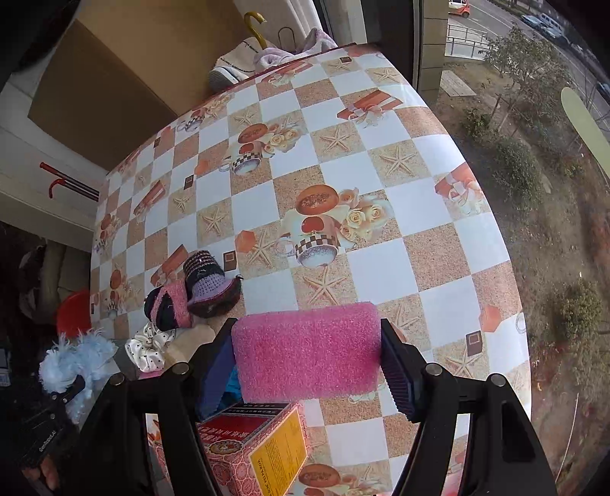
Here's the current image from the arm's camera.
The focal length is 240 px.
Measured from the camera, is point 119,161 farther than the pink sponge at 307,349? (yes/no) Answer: Yes.
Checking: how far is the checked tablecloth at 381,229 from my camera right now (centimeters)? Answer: Roughly 25.3 cm.
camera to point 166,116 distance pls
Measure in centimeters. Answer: Roughly 50.5 cm.
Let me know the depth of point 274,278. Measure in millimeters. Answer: Roughly 273 mm.
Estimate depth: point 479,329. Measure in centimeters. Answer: Roughly 19.8 cm.
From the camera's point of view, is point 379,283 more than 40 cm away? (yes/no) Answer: No.
